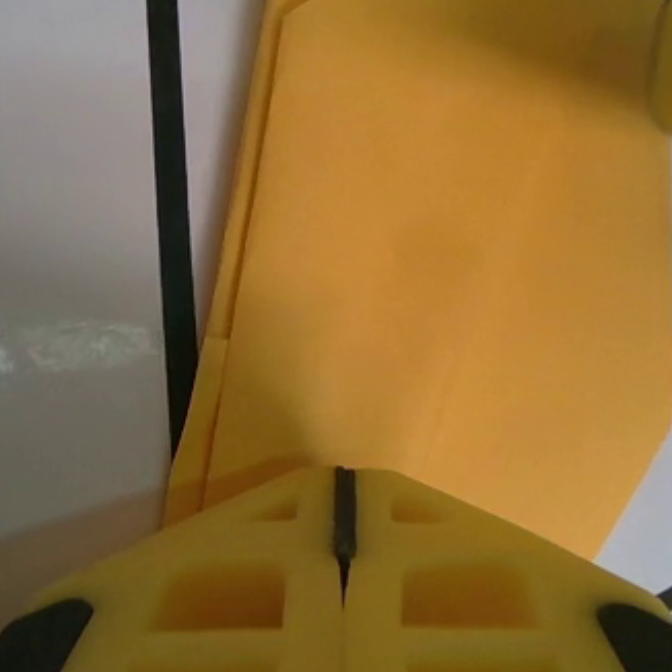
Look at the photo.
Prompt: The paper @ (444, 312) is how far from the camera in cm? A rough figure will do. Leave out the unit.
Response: 11

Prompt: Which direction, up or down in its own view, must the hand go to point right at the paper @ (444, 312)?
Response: up

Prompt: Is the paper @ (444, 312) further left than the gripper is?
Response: no

